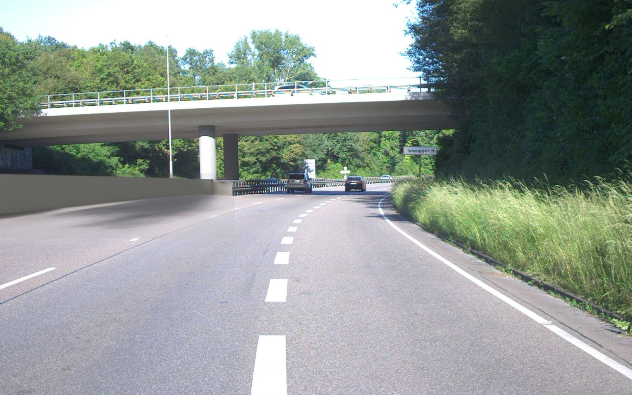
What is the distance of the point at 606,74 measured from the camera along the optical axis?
25.6 meters

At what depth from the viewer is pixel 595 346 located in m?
10.3

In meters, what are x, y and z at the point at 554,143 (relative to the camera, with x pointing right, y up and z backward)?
(7.04, 1.47, -32.93)

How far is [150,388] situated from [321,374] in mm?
1341

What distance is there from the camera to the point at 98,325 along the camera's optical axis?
1132cm

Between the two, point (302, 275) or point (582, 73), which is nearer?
point (302, 275)

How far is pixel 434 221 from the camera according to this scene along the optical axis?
32.6 meters

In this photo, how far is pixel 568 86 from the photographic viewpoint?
1295 inches

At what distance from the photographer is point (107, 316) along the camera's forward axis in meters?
12.1

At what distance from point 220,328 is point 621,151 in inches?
628

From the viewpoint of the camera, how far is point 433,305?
1335 centimetres

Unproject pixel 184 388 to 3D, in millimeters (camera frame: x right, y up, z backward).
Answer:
(-925, -1390, -8073)

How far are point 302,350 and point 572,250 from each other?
21.3ft

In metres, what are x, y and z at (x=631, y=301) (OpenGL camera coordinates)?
(3.44, -1.16, -12.22)

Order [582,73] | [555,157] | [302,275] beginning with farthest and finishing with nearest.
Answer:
[555,157] > [582,73] > [302,275]

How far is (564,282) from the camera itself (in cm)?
1527

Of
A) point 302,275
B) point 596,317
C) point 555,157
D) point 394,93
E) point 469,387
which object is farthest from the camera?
point 394,93

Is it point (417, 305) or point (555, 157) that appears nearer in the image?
point (417, 305)

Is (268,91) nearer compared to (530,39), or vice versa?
(530,39)

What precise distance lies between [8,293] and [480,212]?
43.3 ft

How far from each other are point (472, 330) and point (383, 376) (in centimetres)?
281

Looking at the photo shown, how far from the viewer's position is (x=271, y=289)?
14980 mm

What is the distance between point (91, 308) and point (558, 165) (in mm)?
20737
